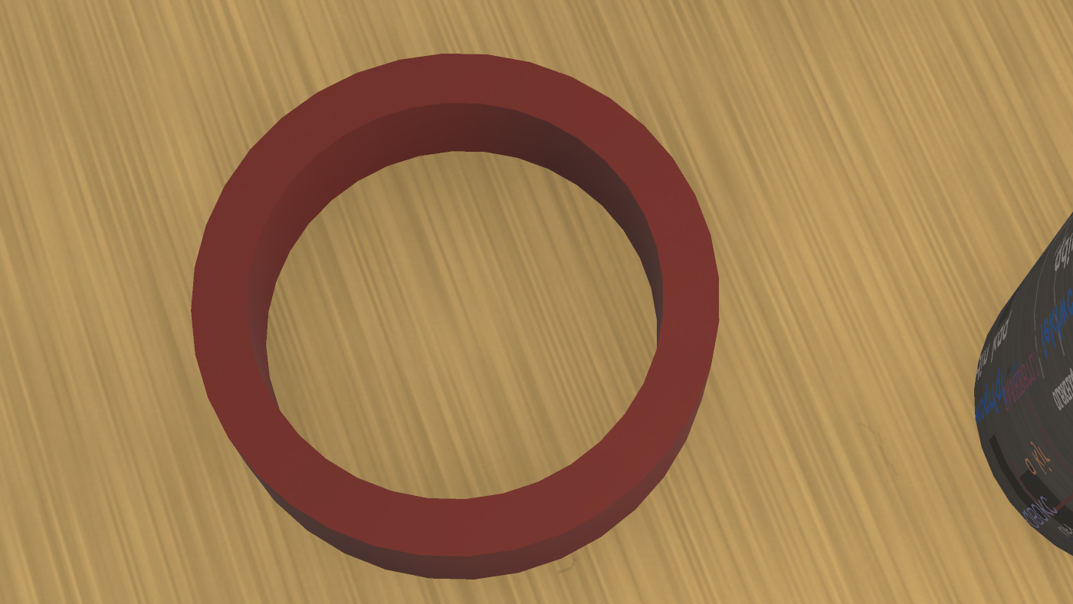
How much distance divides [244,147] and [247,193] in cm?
3.1

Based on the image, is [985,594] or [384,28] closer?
[985,594]

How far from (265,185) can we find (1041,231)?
151 millimetres

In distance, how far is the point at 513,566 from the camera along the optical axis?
1.151 ft

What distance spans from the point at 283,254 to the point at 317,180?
0.017 meters

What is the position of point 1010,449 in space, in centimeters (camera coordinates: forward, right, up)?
(34.2, 8.4, -2.6)

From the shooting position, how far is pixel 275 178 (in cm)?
35.7

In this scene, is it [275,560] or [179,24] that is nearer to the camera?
[275,560]

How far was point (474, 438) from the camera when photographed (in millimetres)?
366

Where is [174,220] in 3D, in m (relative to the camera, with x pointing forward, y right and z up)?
(0.381, -0.072, 0.016)

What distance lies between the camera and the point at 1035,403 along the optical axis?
32.1cm

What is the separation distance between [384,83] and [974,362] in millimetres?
125

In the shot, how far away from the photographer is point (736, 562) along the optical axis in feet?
1.176

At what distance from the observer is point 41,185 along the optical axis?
38.3 cm

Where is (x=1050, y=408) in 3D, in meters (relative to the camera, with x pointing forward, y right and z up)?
(0.314, 0.084, -0.017)

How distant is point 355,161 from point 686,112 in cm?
6.8

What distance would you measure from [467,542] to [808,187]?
0.103m

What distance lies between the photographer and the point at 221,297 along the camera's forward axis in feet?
1.150

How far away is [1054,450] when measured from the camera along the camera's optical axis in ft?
1.053

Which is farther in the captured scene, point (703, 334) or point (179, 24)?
point (179, 24)

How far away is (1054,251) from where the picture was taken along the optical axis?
0.311 metres
